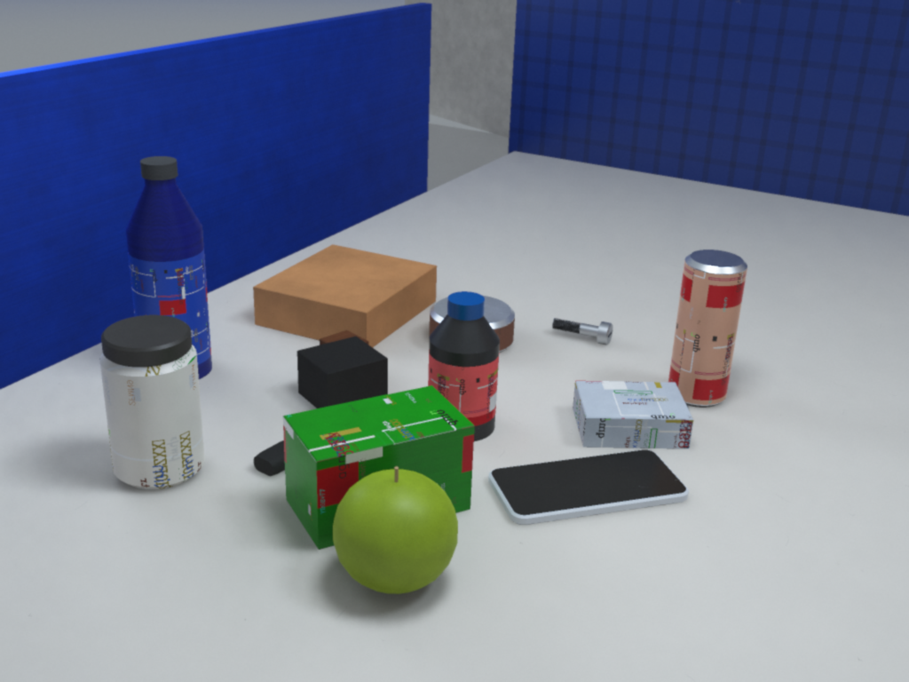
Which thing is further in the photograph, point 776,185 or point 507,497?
point 776,185

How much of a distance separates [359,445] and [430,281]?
42.7 cm

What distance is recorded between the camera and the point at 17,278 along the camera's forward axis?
3.660ft

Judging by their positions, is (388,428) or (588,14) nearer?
(388,428)

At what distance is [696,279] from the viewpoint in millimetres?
873

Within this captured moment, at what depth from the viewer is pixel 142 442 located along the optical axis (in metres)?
0.745

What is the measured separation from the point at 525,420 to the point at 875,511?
11.28 inches

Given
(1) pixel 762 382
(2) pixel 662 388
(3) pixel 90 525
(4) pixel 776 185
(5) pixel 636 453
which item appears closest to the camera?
(3) pixel 90 525

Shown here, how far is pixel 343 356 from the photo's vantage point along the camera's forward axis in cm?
89.0

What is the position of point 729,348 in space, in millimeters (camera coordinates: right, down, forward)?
(241, 7, 897)

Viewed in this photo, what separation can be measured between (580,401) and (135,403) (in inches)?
14.21

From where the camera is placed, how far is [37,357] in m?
1.166

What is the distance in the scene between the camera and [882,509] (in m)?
0.779

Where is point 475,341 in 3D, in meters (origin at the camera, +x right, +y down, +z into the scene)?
(0.017, 0.000, 0.817)

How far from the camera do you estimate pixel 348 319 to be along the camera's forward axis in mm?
994

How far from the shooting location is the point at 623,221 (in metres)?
1.410

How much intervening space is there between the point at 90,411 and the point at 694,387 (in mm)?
525

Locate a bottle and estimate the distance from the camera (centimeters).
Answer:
[169, 256], 87.5 centimeters

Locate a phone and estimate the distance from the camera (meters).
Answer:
[586,487], 0.778 meters
